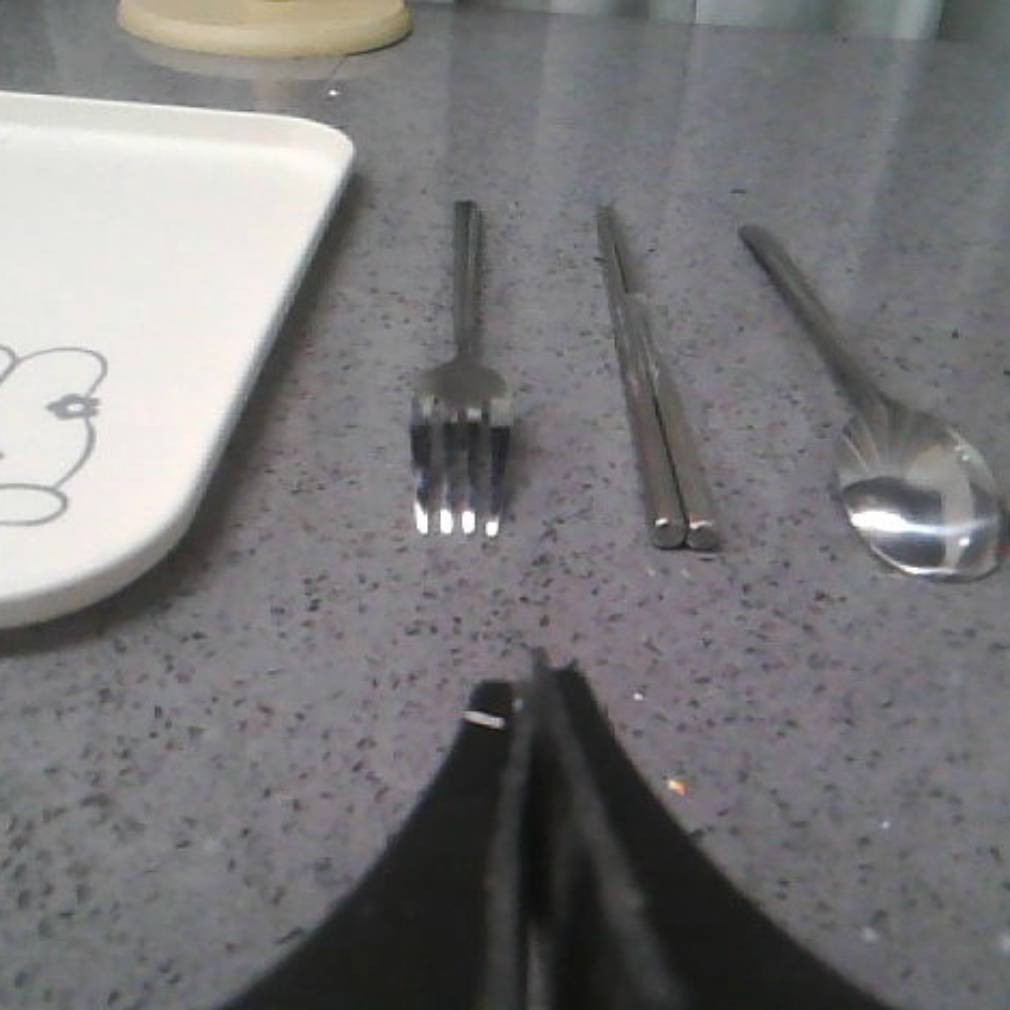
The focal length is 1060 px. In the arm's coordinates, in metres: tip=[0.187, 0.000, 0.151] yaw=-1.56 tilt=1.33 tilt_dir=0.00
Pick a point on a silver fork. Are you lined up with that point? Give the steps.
Silver fork: pixel (463, 390)
Spot straight below the gripper: (532, 999)
Gap right in the picture ≈ -0.014 m
Gap up in the picture ≈ 0.132 m
Picture right, in the arm's axes = (cos(yaw), sin(yaw)) = (cos(-1.56), sin(-1.56)) = (0.011, -1.000)
Picture up, in the arm's axes = (-sin(yaw), cos(yaw)) = (1.000, 0.011)
Move = gap right × picture right + gap up × picture up = -0.014 × (0.011, -1.000) + 0.132 × (1.000, 0.011) = (0.132, 0.015) m
Target = tip + move = (0.187, 0.000) + (0.132, 0.015) = (0.319, 0.015) m
Distance to move = √(0.132² + 0.015²) = 0.133 m
Lined up (within 0.02 m)? 0.133 ≥ 0.02, so no
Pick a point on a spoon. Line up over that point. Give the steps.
Spoon: pixel (888, 430)
Spot straight below the gripper: (532, 999)
Gap right in the picture ≈ 0.092 m
Gap up in the picture ≈ 0.146 m
Picture right, in the arm's axes = (cos(yaw), sin(yaw)) = (cos(-1.56), sin(-1.56)) = (0.011, -1.000)
Picture up, in the arm's axes = (-sin(yaw), cos(yaw)) = (1.000, 0.011)
Move = gap right × picture right + gap up × picture up = 0.092 × (0.011, -1.000) + 0.146 × (1.000, 0.011) = (0.147, -0.090) m
Target = tip + move = (0.187, 0.000) + (0.147, -0.090) = (0.334, -0.090) m
Distance to move = √(0.147² + (-0.090)²) = 0.172 m
Already lined up (within 0.02 m)? 0.172 ≥ 0.02, so no
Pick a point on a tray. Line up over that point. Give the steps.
Tray: pixel (9, 325)
Spot straight below the gripper: (532, 999)
Gap right in the picture ≈ -0.134 m
Gap up in the picture ≈ 0.173 m
Picture right, in the arm's axes = (cos(yaw), sin(yaw)) = (cos(-1.56), sin(-1.56)) = (0.011, -1.000)
Picture up, in the arm's axes = (-sin(yaw), cos(yaw)) = (1.000, 0.011)
Move = gap right × picture right + gap up × picture up = -0.134 × (0.011, -1.000) + 0.173 × (1.000, 0.011) = (0.172, 0.136) m
Target = tip + move = (0.187, 0.000) + (0.172, 0.136) = (0.359, 0.136) m
Distance to move = √(0.172² + 0.136²) = 0.219 m
Already lined up (within 0.02 m)? 0.219 ≥ 0.02, so no
